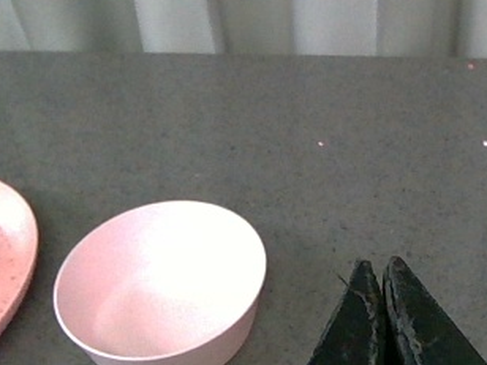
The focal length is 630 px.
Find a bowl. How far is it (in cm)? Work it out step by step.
Position in the image: (158, 289)
Endpoints: (94, 361), (238, 217)
Apparent span = sqrt((238 - 94)**2 + (361 - 217)**2) = 204 px
Real span ~ 12.1 cm
Distance from the camera = focal length * real span / apparent span = 630 * 12.1 / 204 = 37.4 cm
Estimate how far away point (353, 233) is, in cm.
45.8
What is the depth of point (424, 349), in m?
0.077
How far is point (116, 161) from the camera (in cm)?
53.5
